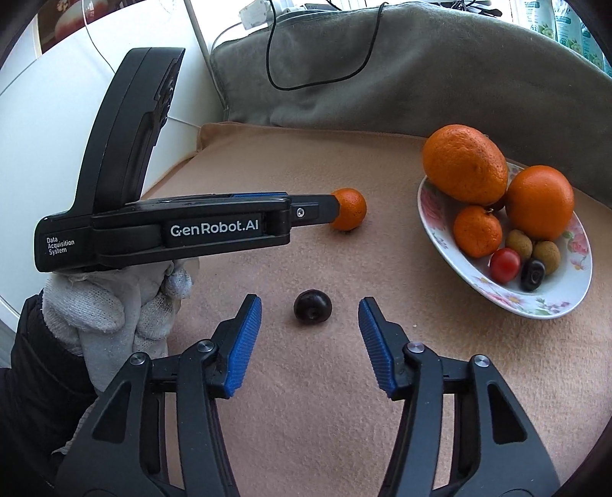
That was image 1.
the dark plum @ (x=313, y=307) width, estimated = 25 mm
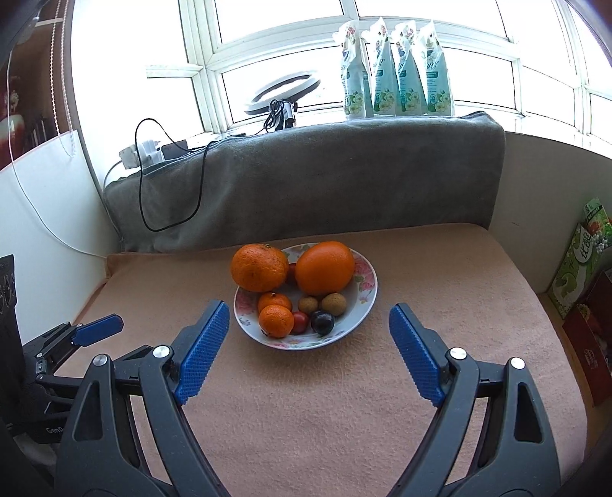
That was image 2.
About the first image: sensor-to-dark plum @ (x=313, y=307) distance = 143 mm
